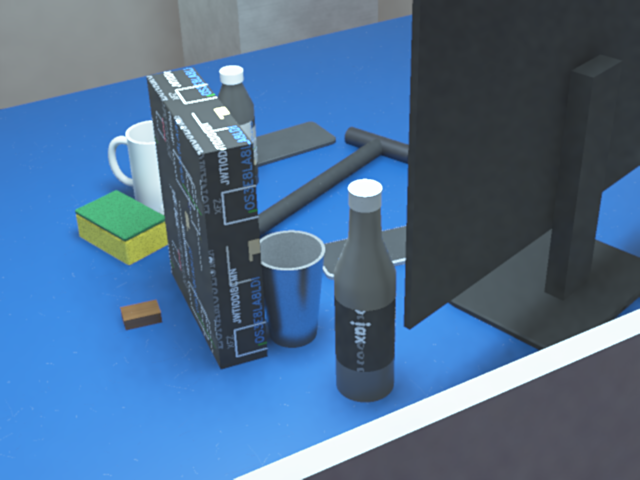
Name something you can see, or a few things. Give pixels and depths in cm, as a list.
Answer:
- box [210,214]: 93.9 cm
- bottle [365,301]: 92.5 cm

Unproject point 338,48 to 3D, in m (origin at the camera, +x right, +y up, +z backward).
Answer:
(0.033, 0.344, -1.777)

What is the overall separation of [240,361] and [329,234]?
0.270 m

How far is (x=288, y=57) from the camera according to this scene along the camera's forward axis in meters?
1.748

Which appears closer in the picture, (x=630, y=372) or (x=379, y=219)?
(x=630, y=372)

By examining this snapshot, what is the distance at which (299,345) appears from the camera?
106.8 centimetres

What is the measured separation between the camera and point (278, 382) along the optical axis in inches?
40.26

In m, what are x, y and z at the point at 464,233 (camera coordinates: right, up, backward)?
(0.138, 0.006, -0.948)

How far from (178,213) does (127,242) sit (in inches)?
6.15

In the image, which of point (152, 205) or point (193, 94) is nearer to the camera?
point (193, 94)

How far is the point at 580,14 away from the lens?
37.60 inches

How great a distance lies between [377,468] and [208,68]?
3.948 feet

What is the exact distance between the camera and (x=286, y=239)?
106.3 centimetres

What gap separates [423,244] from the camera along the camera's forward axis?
901 mm

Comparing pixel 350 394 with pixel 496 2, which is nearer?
pixel 496 2

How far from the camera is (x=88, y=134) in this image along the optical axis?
1512 mm

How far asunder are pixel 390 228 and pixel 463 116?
1.341ft

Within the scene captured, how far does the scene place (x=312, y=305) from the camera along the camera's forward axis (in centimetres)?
104.3
